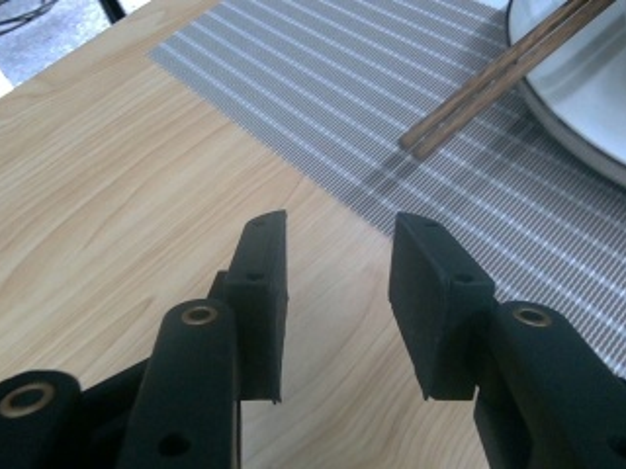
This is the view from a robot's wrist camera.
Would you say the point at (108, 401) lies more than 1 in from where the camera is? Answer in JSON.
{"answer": true}
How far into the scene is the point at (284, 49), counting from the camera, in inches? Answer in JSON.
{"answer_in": 9.6}
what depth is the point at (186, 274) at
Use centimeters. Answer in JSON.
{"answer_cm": 18.1}
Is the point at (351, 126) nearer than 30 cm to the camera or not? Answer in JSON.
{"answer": true}
